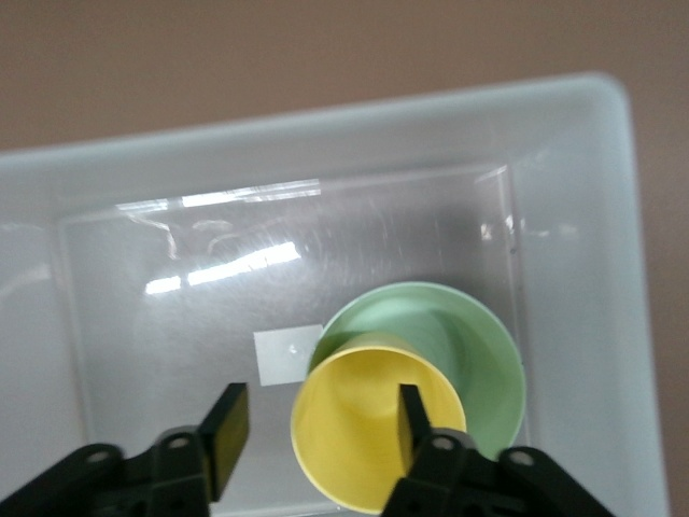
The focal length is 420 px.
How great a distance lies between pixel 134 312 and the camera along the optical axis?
273 millimetres

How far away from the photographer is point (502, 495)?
3.98 inches

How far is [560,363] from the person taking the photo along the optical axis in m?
0.24

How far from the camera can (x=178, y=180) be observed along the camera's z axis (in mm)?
234

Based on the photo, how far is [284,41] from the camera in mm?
267

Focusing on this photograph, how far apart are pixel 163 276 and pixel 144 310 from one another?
2.6 cm

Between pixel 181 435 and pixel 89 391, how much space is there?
20.4 centimetres

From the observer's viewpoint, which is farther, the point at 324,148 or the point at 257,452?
the point at 257,452

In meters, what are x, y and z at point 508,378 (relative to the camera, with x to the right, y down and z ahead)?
(0.090, 0.065, 0.233)

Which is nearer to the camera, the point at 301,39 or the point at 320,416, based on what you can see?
the point at 320,416

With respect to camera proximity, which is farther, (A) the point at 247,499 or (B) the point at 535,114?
(A) the point at 247,499

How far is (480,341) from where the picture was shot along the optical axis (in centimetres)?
24.8

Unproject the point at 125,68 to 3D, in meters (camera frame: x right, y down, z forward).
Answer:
(-0.144, -0.126, 0.268)

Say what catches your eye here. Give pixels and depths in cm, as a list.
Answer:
- bowl (479, 350): 25.1 cm
- cup (361, 442): 23.3 cm

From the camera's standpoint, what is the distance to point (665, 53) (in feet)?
0.87

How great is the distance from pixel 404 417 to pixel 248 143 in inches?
5.25

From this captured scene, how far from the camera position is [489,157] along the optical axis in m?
0.26

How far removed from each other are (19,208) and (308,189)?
6.49 inches
